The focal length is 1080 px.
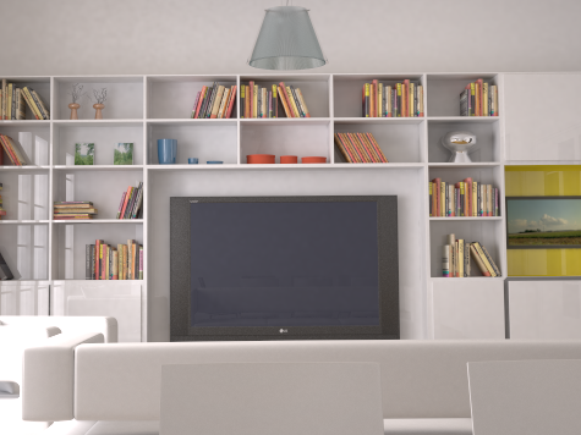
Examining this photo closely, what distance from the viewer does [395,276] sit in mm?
7905

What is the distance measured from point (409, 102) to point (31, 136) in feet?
9.14

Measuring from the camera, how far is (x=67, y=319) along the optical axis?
606cm

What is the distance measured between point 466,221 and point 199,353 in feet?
14.8

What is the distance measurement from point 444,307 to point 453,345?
386 centimetres

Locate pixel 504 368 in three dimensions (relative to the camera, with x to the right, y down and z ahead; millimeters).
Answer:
(463, 326, 2387)

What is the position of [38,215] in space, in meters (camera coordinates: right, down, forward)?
(-1.85, -0.01, 7.93)

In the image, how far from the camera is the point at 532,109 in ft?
25.5

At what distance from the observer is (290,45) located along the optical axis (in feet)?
19.3

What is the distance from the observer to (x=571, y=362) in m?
2.41

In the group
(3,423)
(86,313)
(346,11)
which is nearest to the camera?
(3,423)

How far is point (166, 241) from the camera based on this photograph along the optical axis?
7946 millimetres

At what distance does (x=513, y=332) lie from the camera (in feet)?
25.3

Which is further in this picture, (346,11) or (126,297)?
(346,11)

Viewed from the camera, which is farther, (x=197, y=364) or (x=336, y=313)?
(x=336, y=313)

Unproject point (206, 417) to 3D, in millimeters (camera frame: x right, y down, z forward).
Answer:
(-180, 425, 2328)

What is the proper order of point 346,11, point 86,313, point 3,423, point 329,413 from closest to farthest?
point 329,413 < point 3,423 < point 86,313 < point 346,11

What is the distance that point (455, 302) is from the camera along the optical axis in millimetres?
7692

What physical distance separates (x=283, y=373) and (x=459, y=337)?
17.9 ft

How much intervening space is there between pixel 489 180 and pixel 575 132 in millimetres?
703

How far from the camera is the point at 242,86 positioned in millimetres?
7779

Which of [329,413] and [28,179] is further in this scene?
[28,179]

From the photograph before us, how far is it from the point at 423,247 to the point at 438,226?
0.89ft
